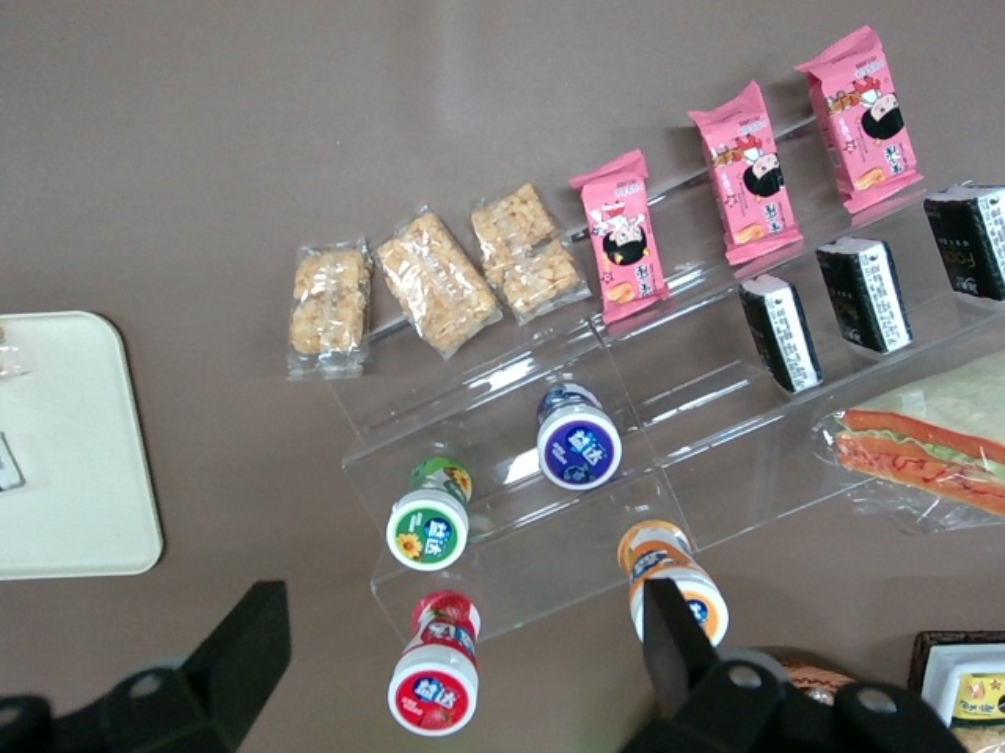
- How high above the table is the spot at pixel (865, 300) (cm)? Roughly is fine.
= 14
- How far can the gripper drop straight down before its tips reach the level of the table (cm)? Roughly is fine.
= 41
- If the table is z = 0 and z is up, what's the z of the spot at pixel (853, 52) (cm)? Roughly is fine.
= 5
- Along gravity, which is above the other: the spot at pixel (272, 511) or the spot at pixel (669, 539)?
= spot at pixel (669, 539)
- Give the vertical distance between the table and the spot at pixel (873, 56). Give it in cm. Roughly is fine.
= 6
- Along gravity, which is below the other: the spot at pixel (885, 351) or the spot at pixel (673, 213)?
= spot at pixel (673, 213)
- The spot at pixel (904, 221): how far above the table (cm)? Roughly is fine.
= 2
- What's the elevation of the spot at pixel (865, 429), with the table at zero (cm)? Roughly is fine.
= 17
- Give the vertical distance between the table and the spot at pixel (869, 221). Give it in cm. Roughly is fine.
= 4
